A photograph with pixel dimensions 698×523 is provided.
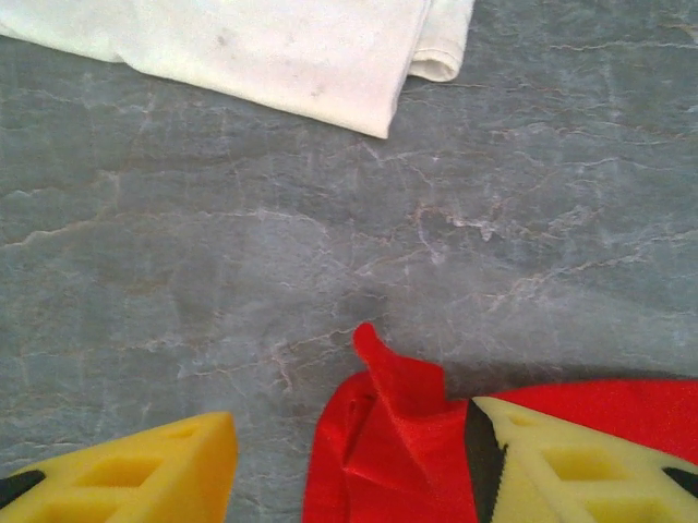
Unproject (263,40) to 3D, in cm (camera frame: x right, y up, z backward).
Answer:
(-3.6, 10.1, -19.3)

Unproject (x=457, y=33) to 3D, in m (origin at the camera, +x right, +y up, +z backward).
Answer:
(0.052, 0.104, -0.193)

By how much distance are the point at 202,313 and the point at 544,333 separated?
0.152 metres

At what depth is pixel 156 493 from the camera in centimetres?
6.0

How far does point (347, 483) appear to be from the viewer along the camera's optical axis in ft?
0.576

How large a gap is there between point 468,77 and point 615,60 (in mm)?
70

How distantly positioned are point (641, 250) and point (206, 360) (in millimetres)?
200

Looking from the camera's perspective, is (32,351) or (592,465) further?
(32,351)

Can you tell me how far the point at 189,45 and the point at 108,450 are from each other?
0.601ft

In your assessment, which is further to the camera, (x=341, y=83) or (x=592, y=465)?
(x=341, y=83)

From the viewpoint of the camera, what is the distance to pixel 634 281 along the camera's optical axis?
0.189 metres

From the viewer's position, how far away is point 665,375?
184mm

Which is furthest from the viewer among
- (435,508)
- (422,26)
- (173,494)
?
(422,26)

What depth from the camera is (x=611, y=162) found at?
0.640ft

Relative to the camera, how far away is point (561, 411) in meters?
0.169

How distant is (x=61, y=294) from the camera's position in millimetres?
196

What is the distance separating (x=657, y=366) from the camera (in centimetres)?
18.4

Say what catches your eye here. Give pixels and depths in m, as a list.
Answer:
- folded cream-white t-shirt (273, 44): 0.193 m
